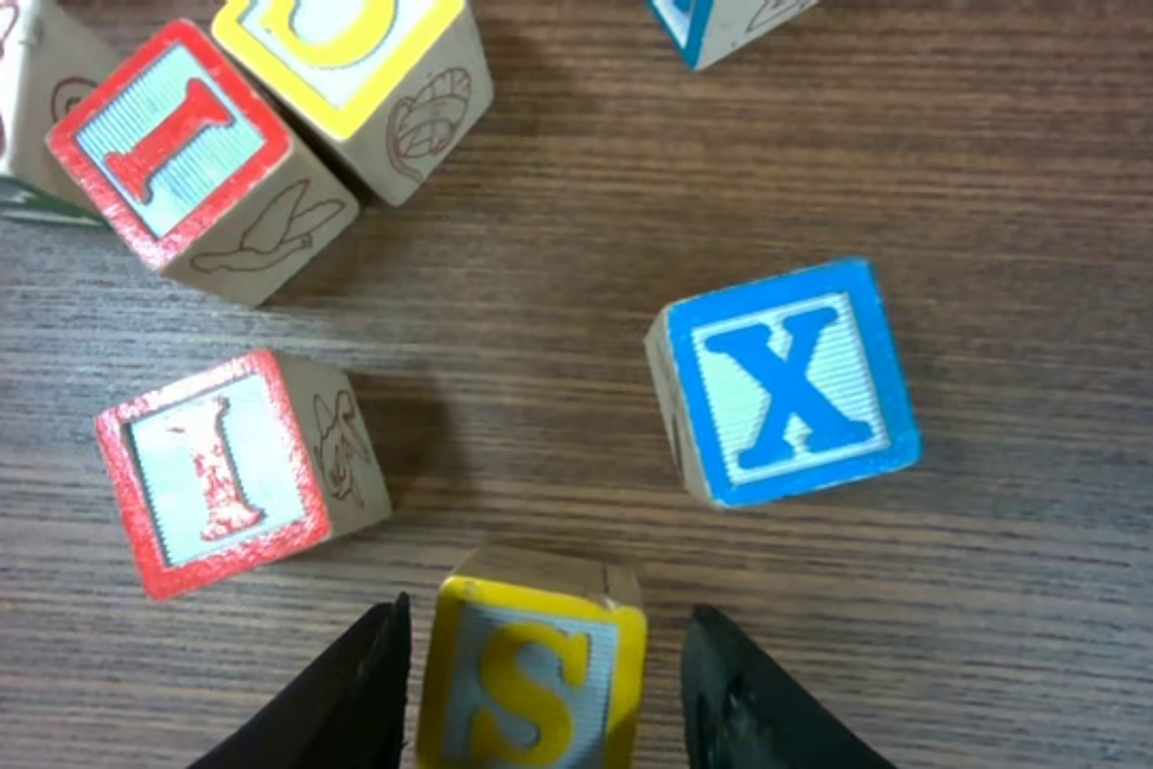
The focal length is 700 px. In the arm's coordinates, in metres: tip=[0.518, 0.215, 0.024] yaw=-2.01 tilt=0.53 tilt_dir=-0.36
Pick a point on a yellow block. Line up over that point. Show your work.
Yellow block: pixel (541, 622)
Spot straight below the gripper: (545, 631)
Error right in the picture: about -0.001 m
Error up in the picture: about 0.002 m
Picture right, in the arm's axes = (cos(yaw), sin(yaw)) = (cos(-2.01), sin(-2.01)) = (-0.425, -0.905)
Picture up, in the arm's axes = (-sin(yaw), cos(yaw)) = (0.905, -0.425)
Move = error right * picture right + error up * picture up = -0.001 * (-0.425, -0.905) + 0.002 * (0.905, -0.425) = (0.002, 0.000) m
Target = tip + move = (0.518, 0.215) + (0.002, 0.000) = (0.520, 0.215) m
Distance to move = sqrt(0.002^2 + 0.000^2) = 0.002 m
Lined up before the move (within 0.02 m)? 0.002 < 0.02, so yes
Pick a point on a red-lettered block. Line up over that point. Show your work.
Red-lettered block: pixel (203, 180)
Spot straight below the gripper: (545, 631)
Error right in the picture: about -0.052 m
Error up in the picture: about 0.065 m
Picture right, in the arm's axes = (cos(yaw), sin(yaw)) = (cos(-2.01), sin(-2.01)) = (-0.425, -0.905)
Picture up, in the arm's axes = (-sin(yaw), cos(yaw)) = (0.905, -0.425)
Move = error right * picture right + error up * picture up = -0.052 * (-0.425, -0.905) + 0.065 * (0.905, -0.425) = (0.081, 0.019) m
Target = tip + move = (0.518, 0.215) + (0.081, 0.019) = (0.599, 0.234) m
Distance to move = sqrt(0.081^2 + 0.019^2) = 0.083 m
Lined up before the move (within 0.02 m)? 0.083 >= 0.02, so no
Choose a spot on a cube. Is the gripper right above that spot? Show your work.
Cube: pixel (238, 449)
Spot straight below the gripper: (545, 631)
Error right in the picture: about -0.046 m
Error up in the picture: about 0.025 m
Picture right, in the arm's axes = (cos(yaw), sin(yaw)) = (cos(-2.01), sin(-2.01)) = (-0.425, -0.905)
Picture up, in the arm's axes = (-sin(yaw), cos(yaw)) = (0.905, -0.425)
Move = error right * picture right + error up * picture up = -0.046 * (-0.425, -0.905) + 0.025 * (0.905, -0.425) = (0.042, 0.031) m
Target = tip + move = (0.518, 0.215) + (0.042, 0.031) = (0.560, 0.246) m
Distance to move = sqrt(0.042^2 + 0.031^2) = 0.052 m
Lined up (within 0.02 m)? 0.052 >= 0.02, so no
